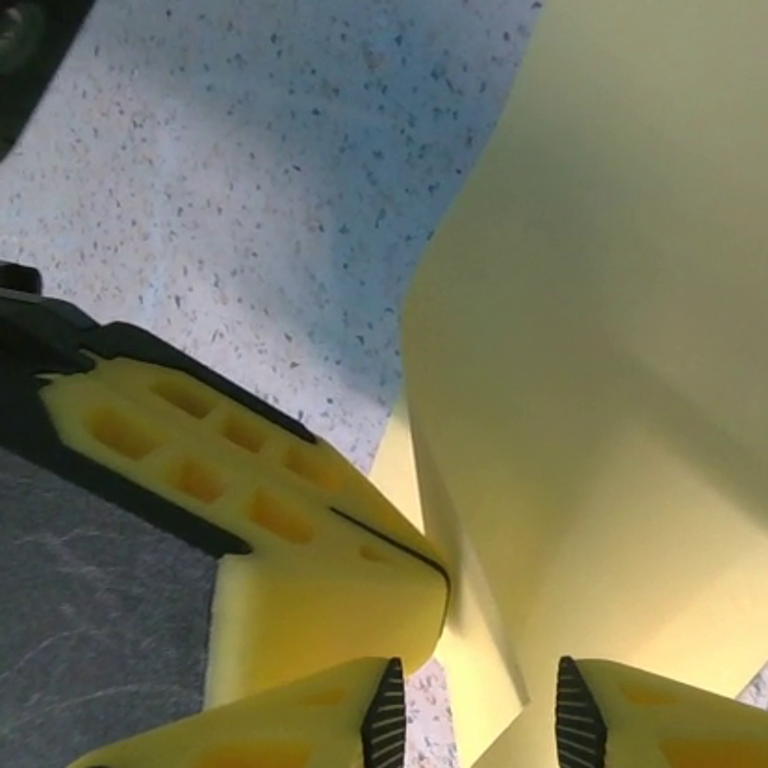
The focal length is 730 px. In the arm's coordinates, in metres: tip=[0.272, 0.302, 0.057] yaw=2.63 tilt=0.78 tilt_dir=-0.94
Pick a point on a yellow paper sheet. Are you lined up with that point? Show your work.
Yellow paper sheet: at (741, 262)
Going straight down, the gripper lands at: (667, 580)
Error right in the image ≈ 0.012 m
Error up in the image ≈ 0.055 m
Image right, in the arm's axes = (cos(yaw), sin(yaw)) = (cos(2.63), sin(2.63)) = (-0.872, 0.490)
Image up, in the arm's axes = (-sin(yaw), cos(yaw)) = (-0.490, -0.872)
Move = error right · image right + error up · image up = 0.012 · (-0.872, 0.490) + 0.055 · (-0.490, -0.872) = (-0.037, -0.042) m
Goal = tip + move = (0.272, 0.302) + (-0.037, -0.042) = (0.235, 0.260) m
Distance to move = √((-0.037)² + (-0.042)²) = 0.056 m
Lined up (within 0.02 m)? 0.056 ≥ 0.02, so no
